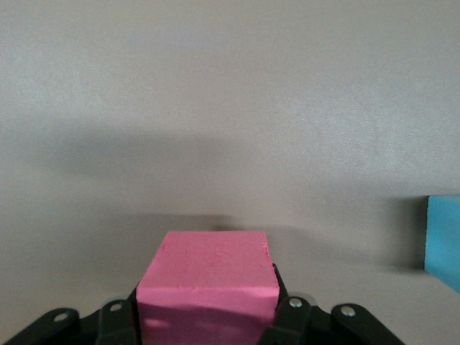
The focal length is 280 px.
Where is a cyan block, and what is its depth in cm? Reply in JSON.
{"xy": [443, 231], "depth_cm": 19.3}
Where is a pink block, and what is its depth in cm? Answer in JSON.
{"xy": [208, 289], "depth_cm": 11.1}
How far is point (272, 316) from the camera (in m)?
0.11
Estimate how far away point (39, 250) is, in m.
0.22
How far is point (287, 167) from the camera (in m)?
0.21
